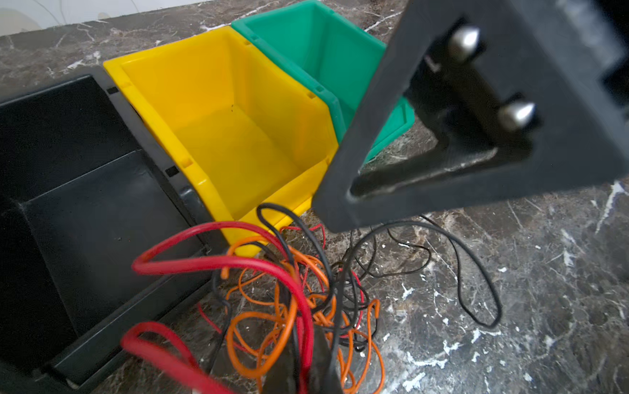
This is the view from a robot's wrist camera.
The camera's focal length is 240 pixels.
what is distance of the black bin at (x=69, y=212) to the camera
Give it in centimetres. 19.5cm
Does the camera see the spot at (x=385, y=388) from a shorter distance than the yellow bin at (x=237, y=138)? yep
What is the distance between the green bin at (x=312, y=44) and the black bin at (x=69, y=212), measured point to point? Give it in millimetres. 314mm
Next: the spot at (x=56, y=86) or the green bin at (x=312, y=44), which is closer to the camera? the spot at (x=56, y=86)
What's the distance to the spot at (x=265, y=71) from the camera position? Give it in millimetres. 223mm
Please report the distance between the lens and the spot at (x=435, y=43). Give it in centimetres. 6.3cm
